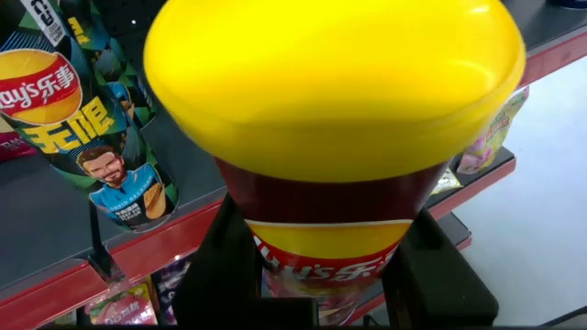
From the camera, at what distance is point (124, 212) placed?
0.241 metres

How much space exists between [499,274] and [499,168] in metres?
0.534

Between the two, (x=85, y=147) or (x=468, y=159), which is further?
(x=468, y=159)

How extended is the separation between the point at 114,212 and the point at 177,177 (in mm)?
87

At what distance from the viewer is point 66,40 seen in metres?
0.160

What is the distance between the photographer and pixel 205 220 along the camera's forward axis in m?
0.291

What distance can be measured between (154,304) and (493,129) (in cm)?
85.6

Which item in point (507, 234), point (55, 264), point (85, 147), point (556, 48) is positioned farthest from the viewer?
point (507, 234)

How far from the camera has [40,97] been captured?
15.8 centimetres

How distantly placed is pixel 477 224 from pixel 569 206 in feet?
1.411

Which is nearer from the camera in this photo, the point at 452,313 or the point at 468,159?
the point at 452,313

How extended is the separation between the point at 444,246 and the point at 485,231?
4.435ft

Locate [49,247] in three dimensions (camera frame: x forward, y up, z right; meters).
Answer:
(0.279, -0.071, -0.229)

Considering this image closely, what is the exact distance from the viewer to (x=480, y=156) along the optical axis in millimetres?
740

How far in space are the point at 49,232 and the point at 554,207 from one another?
1.658m

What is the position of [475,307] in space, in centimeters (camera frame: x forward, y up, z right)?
(6.4, -2.9, 3.9)

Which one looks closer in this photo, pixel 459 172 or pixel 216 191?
pixel 216 191

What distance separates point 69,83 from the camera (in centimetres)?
16.5

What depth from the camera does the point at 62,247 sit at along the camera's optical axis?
27.7 centimetres

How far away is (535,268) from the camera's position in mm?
1129

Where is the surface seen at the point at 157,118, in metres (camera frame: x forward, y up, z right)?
(0.378, 0.067, -0.173)

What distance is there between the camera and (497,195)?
1.285 metres

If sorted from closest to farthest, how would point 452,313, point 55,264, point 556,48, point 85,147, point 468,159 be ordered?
point 452,313, point 85,147, point 55,264, point 556,48, point 468,159
